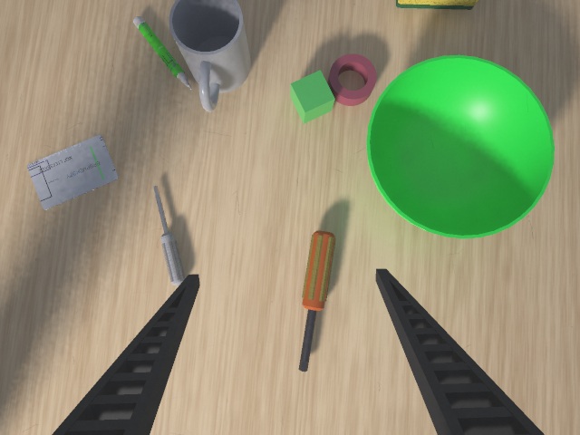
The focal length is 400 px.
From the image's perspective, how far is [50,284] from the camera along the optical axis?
1.376 feet

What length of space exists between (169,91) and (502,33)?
14.95 inches

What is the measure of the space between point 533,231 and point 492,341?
0.125 metres

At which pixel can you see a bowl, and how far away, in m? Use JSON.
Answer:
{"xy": [459, 147], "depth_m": 0.434}

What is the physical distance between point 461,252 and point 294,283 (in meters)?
0.181

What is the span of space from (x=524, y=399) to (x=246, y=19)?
50.4 centimetres

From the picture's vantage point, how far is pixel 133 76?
44.4 cm

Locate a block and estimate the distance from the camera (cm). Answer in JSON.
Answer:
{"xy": [312, 96], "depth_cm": 40.7}

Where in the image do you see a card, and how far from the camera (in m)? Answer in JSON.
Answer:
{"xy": [72, 171], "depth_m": 0.431}

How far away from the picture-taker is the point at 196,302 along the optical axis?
1.373 ft

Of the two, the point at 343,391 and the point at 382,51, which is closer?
the point at 343,391

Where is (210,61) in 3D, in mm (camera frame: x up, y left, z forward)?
(145, 74, 371)

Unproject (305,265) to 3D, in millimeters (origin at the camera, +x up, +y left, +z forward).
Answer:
(-51, -17, 423)

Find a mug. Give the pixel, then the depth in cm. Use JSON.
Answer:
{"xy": [209, 35], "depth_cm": 44.0}

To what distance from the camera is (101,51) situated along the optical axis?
0.446 metres

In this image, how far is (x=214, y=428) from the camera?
40.6 cm

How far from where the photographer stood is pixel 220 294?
0.420 m

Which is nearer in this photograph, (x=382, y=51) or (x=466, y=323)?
(x=466, y=323)

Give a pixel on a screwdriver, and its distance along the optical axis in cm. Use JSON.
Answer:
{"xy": [315, 285], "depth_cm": 39.8}

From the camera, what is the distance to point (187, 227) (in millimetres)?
427

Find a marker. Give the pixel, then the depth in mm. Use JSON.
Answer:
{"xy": [160, 50], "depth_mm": 435}

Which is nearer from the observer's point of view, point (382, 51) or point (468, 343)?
point (468, 343)

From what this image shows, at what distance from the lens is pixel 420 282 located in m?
0.422
